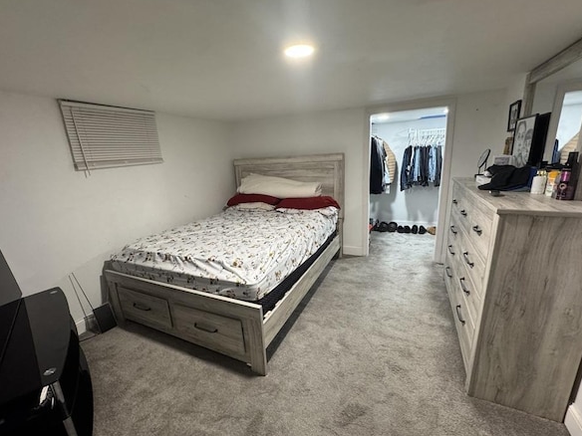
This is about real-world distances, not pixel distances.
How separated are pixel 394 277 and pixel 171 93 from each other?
2833mm

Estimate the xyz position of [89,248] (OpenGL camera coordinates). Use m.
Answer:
(-1.74, -0.26, -2.19)

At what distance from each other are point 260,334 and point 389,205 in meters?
4.01

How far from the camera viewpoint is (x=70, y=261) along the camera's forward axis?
207cm

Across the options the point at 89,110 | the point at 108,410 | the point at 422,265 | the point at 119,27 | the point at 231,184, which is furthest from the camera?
the point at 231,184

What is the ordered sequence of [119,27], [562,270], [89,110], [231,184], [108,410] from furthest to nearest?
[231,184], [89,110], [108,410], [562,270], [119,27]

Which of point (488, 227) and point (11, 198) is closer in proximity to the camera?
point (488, 227)

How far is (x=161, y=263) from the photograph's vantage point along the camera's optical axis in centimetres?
190

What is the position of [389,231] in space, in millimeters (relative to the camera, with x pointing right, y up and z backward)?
(1733, -242, -4644)

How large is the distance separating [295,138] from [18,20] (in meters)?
2.84

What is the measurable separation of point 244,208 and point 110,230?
1529 mm

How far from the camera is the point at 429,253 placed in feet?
11.8

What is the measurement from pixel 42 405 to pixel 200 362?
983 mm

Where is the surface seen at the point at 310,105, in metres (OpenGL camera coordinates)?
(0.21, 1.25, -2.90)

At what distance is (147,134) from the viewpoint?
2.65m

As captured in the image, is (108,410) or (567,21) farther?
(108,410)

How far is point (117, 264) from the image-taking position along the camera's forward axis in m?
2.10

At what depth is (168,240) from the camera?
2.27 meters

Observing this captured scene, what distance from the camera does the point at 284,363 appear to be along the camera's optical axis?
1.77 meters

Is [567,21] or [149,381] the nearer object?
[567,21]

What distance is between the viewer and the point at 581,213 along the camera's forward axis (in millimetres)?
1130

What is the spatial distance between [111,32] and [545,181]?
2.35 metres

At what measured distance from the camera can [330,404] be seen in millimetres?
1471
